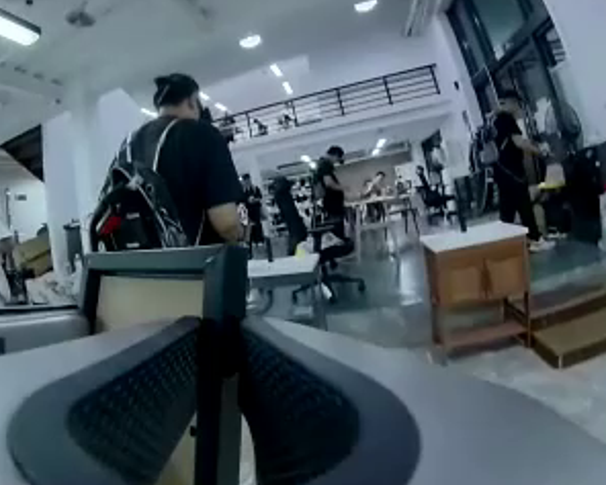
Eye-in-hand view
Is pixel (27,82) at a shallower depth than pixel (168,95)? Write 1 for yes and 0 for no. 0
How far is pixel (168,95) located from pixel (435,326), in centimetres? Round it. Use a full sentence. Measured point to point, pixel (168,95) and pixel (435,326) are 230 cm apart.
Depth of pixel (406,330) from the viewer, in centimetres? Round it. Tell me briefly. Pixel (406,330) lies at roughly 241 cm from the camera.
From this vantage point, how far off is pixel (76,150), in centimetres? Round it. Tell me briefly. Pixel (76,150) has a depth from the camera of 252 cm.
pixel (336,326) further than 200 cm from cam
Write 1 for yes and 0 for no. 1
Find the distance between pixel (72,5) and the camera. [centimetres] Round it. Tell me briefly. In camera coordinates, pixel (72,5) has a depth of 143 cm.
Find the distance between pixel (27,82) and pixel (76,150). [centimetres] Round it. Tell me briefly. Pixel (27,82) and pixel (76,150) are 94 cm apart.
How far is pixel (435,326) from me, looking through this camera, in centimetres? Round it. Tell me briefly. In camera coordinates, pixel (435,326) has a depth of 233 cm.
